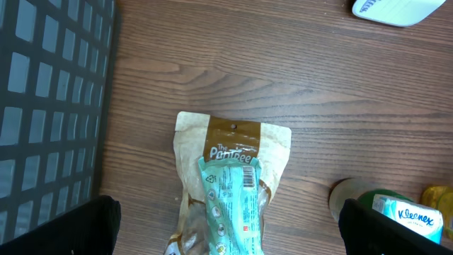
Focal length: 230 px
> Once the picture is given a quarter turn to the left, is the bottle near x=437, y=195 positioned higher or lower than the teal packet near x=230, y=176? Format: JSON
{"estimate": "higher"}
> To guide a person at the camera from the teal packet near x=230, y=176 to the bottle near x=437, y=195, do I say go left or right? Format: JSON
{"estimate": "right"}
